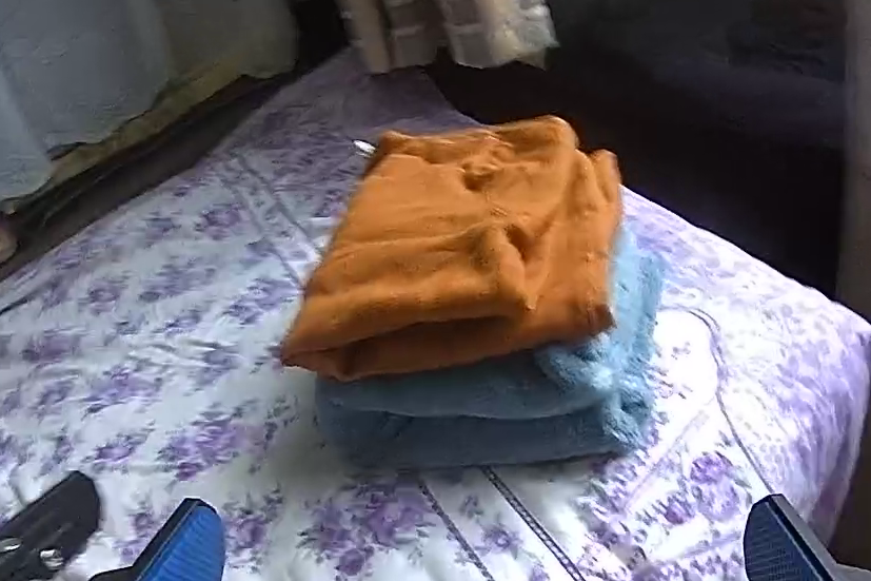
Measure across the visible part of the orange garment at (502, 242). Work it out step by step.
Real size ~ 15.5 cm
Opposite edges: (321, 260), (616, 231)
Size in the image = sqrt((616 - 321)**2 + (260 - 231)**2) = 296 px
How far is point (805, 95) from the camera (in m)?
0.52
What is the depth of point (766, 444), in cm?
30.4
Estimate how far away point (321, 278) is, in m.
0.33
